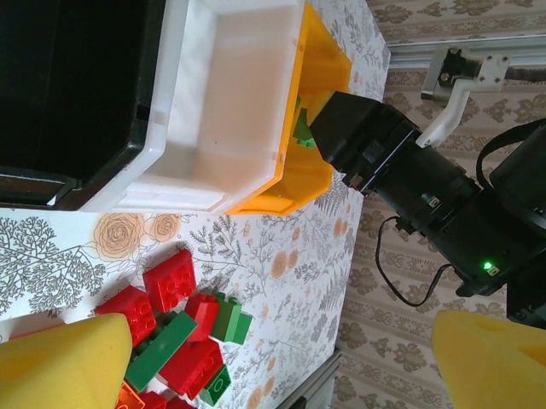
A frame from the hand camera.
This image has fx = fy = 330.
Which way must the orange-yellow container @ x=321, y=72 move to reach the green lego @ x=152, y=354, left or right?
left
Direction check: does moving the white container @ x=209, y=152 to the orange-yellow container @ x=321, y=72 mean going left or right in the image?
right
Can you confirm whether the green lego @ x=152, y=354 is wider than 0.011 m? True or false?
true
